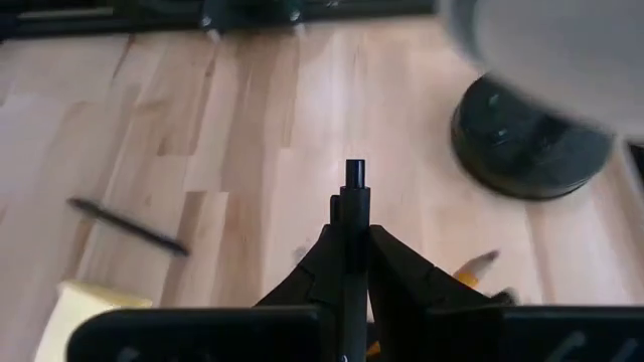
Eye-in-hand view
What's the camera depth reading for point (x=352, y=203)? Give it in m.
0.103 m
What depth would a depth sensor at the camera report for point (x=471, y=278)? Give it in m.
0.259 m
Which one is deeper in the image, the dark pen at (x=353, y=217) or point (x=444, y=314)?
the dark pen at (x=353, y=217)
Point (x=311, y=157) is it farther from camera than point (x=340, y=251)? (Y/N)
Y
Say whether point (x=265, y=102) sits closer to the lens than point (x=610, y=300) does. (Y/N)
N
